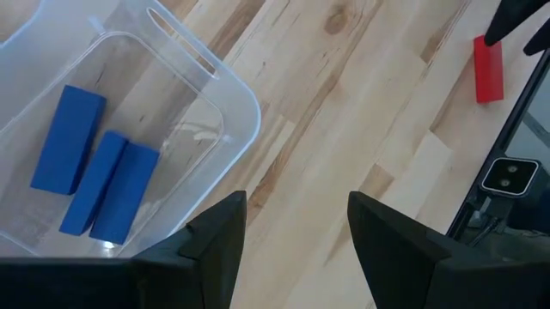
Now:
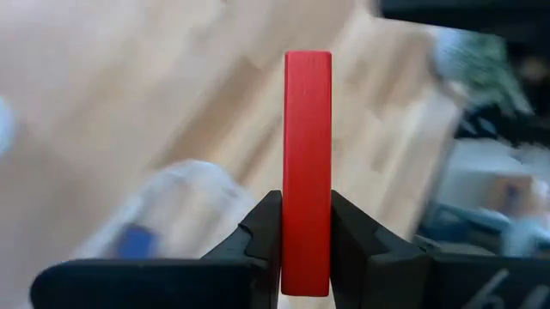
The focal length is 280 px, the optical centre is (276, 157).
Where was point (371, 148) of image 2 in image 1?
[416, 27]
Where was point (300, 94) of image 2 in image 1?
moved
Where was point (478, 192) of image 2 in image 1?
out of view
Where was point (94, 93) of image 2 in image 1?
out of view
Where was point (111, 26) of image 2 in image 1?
out of view
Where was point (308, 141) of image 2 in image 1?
moved
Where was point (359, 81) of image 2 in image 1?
out of view
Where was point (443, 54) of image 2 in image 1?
out of view
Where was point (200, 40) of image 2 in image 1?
out of view
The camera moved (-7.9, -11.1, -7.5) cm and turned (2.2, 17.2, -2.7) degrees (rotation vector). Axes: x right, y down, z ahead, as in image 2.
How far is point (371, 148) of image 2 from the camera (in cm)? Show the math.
In image 1: (416, 27)
Lens distortion: small
Corrected for the turn = (416, 27) rotated by (-2.2, -17.2, 2.7) degrees = (326, 56)
Shift in y = 56 - 148 = -92 px
Pixels from centre = 56 - 157 = -101 px
Depth = (focal length · move down - pixels from centre · move ahead) / shift = (280 · (-11.1) - (-101) · (-7.5)) / (-92) = (-3108 - 757.5) / (-92) = -3865.5 / (-92) = 42.0 cm
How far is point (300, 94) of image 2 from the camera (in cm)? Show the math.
In image 1: it moved, so can't triangulate
Estimated depth ≈ 8.7 cm
